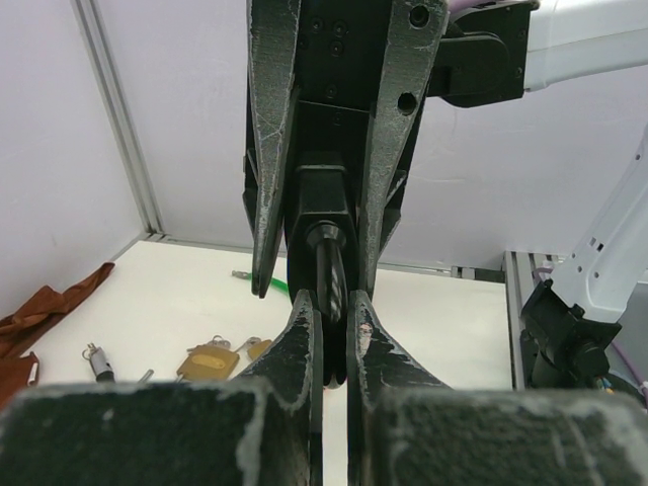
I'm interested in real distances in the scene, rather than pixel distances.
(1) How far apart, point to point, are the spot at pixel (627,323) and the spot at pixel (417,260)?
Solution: Roughly 353 mm.
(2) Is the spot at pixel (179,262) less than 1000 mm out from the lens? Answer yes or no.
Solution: Yes.
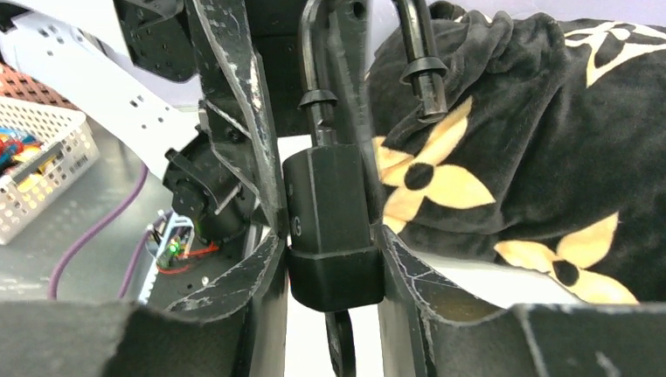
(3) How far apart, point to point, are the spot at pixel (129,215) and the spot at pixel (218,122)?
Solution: Roughly 478 mm.
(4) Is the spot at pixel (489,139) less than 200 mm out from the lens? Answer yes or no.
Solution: No.
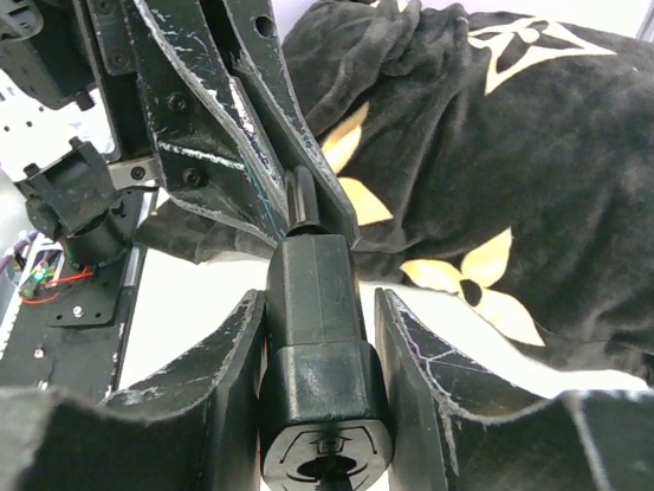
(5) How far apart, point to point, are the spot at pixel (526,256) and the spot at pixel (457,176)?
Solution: Roughly 98 mm.
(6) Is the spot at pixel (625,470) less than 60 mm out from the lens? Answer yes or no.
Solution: Yes.
